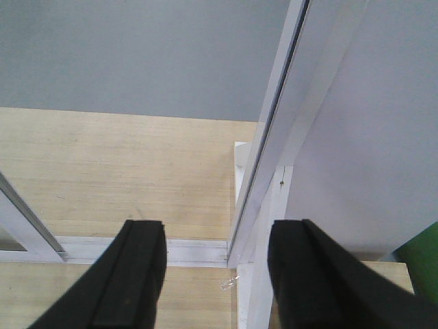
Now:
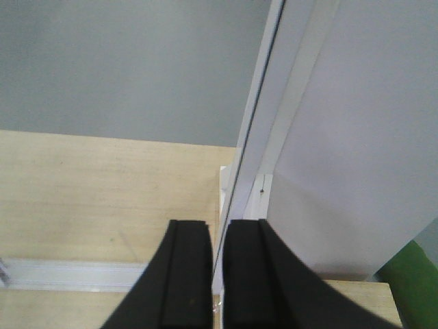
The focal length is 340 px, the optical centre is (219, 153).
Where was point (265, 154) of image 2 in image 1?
[286, 148]
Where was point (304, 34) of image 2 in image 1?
[334, 31]
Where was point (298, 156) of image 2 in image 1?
[320, 149]
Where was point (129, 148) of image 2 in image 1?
[143, 124]
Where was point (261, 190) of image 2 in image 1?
[281, 182]
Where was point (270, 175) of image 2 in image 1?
[291, 167]
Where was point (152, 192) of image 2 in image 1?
[168, 169]
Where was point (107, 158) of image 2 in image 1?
[121, 135]
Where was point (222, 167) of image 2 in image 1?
[236, 143]
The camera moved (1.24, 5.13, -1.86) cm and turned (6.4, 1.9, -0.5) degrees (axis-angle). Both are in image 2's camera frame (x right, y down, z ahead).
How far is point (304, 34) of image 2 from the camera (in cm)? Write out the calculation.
In image 1: (334, 31)
Lens distortion: small
Without the rotation = (334, 31) rotated by (-6.4, -1.9, 0.5) degrees = (319, 74)
Shift in y = 74 - 34 = 40 px
Pixels from centre = 74 - 153 = -79 px
Depth = (focal length * move down - pixels from centre * move ahead) / shift = (340 * 5.13 - (-79) * (-1.86)) / 40 = (1744.2 - 146.94) / 40 = 1597.26 / 40 = 39.9 cm
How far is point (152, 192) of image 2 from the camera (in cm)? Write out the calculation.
In image 1: (168, 169)
Lens distortion: small
Without the rotation = (168, 169) rotated by (-6.4, -1.9, 0.5) degrees = (155, 207)
Shift in y = 207 - 192 = 15 px
Pixels from centre = 207 - 153 = 54 px
Depth = (focal length * move down - pixels from centre * move ahead) / shift = (340 * 5.13 - 54 * (-1.86)) / 15 = (1744.2 - (-100.44)) / 15 = 1844.64 / 15 = 123.0 cm
